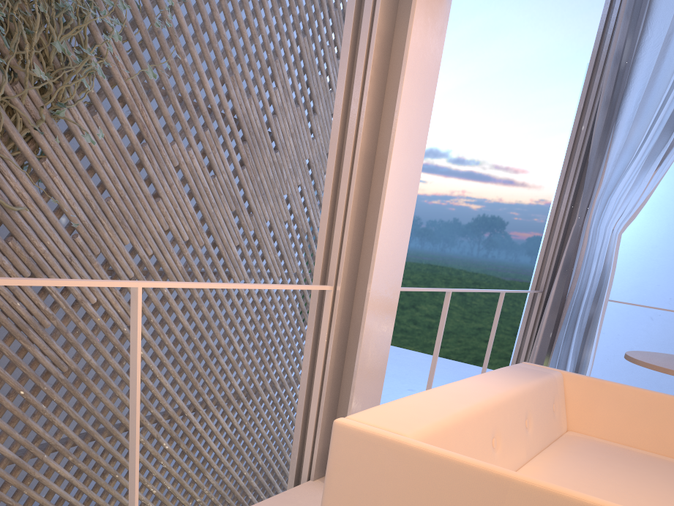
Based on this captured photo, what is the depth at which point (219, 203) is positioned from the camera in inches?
138

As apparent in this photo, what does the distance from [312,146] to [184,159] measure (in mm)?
1233

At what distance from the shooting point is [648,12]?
2983mm

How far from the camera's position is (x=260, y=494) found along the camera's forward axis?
4.20 m

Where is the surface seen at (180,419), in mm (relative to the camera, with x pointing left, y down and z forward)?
(884, 882, 3305)

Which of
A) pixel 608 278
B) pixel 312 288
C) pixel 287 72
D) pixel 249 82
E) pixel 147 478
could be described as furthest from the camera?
pixel 287 72

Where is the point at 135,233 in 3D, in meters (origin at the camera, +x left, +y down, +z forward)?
(0.92, -0.08, 2.96)

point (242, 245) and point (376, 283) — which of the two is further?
point (242, 245)

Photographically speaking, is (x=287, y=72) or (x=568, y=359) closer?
(x=568, y=359)

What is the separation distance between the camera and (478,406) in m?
1.07

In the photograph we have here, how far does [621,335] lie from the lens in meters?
8.54

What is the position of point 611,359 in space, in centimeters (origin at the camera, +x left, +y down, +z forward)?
(-383, 141, 855)

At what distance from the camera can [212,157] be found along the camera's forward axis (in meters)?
3.41

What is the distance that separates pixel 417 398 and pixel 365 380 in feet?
1.39

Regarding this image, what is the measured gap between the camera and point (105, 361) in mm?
2890

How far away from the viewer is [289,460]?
4.55 meters

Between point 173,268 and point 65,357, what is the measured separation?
2.54 feet

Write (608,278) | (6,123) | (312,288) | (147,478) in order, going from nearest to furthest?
(312,288) < (6,123) < (608,278) < (147,478)

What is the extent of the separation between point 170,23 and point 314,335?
190cm

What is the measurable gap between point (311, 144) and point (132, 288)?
11.1 feet

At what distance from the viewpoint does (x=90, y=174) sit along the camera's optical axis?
278cm

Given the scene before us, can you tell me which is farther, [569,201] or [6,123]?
[569,201]

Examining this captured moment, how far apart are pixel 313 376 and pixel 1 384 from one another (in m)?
1.56
